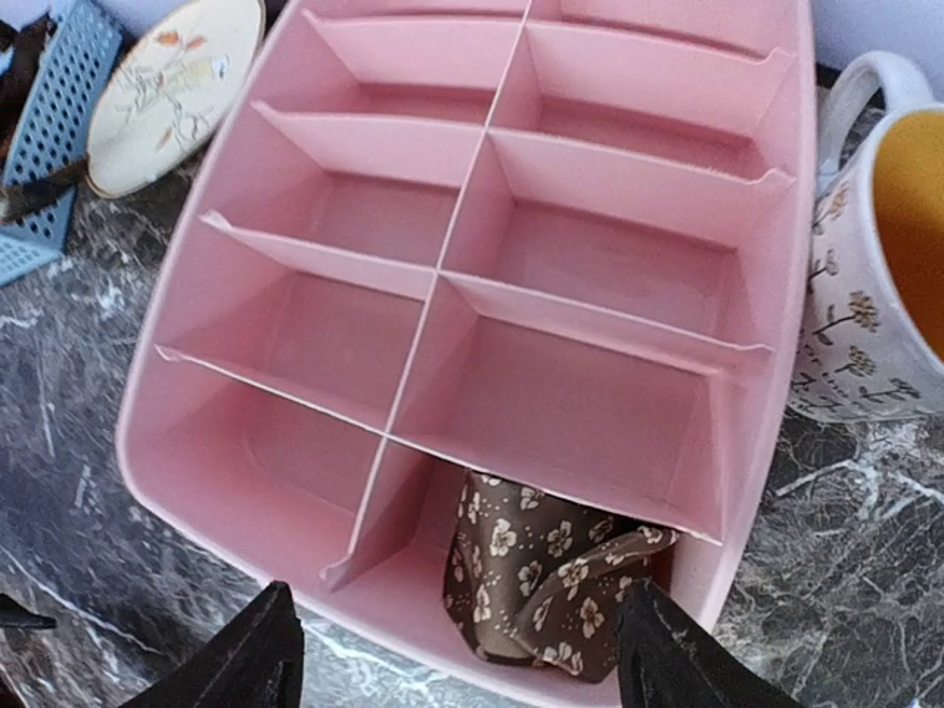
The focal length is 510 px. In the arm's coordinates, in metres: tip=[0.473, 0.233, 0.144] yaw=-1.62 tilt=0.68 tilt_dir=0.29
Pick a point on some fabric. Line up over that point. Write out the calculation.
Fabric: pixel (528, 581)
Spot straight below the gripper: (504, 559)
Offset right in the picture ≈ 0.007 m
Offset up in the picture ≈ -0.008 m
Picture right, in the arm's axes = (cos(yaw), sin(yaw)) = (cos(-1.62), sin(-1.62)) = (-0.049, -0.999)
Picture up, in the arm's axes = (-sin(yaw), cos(yaw)) = (0.999, -0.049)
Move = offset right × picture right + offset up × picture up = 0.007 × (-0.049, -0.999) + (-0.008) × (0.999, -0.049) = (-0.008, -0.007) m
New position = tip + move = (0.473, 0.233) + (-0.008, -0.007) = (0.465, 0.226) m
Distance to move = √((-0.008)² + (-0.007)²) = 0.011 m
Already lined up (within 0.02 m)? 0.011 < 0.02, so yes
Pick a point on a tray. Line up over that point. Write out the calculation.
Tray: pixel (490, 236)
Spot straight below the gripper: (504, 559)
Offset right in the picture ≈ -0.013 m
Offset up in the picture ≈ 0.125 m
Picture right, in the arm's axes = (cos(yaw), sin(yaw)) = (cos(-1.62), sin(-1.62)) = (-0.049, -0.999)
Picture up, in the arm's axes = (-sin(yaw), cos(yaw)) = (0.999, -0.049)
Move = offset right × picture right + offset up × picture up = -0.013 × (-0.049, -0.999) + 0.125 × (0.999, -0.049) = (0.126, 0.007) m
New position = tip + move = (0.473, 0.233) + (0.126, 0.007) = (0.599, 0.240) m
Distance to move = √(0.126² + 0.007²) = 0.126 m
Already lined up (within 0.02 m)? 0.126 ≥ 0.02, so no
